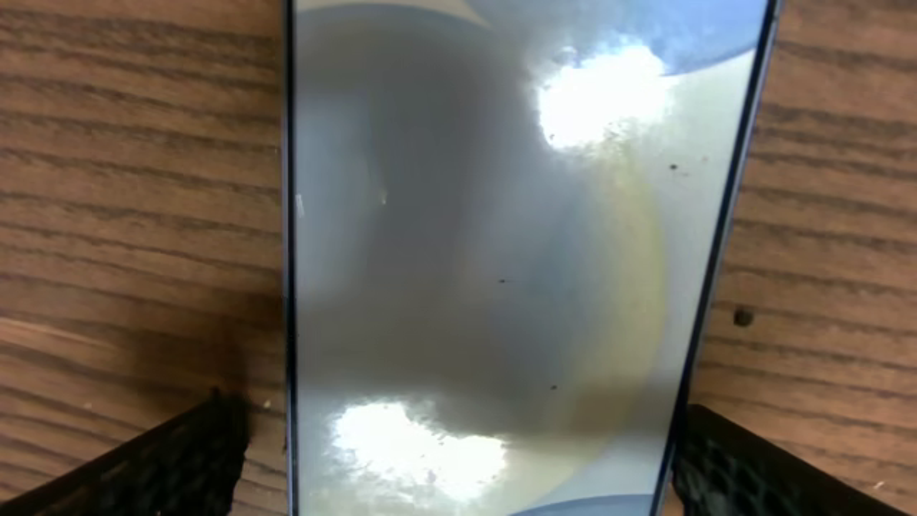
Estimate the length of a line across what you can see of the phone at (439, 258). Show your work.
Physical size ≈ 8.3 cm
Opposite edges: (285, 258), (718, 258)
Size in the image = 718 - 285 = 433 px
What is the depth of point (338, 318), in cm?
9.0
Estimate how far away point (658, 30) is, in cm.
7.8
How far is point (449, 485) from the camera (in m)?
0.10
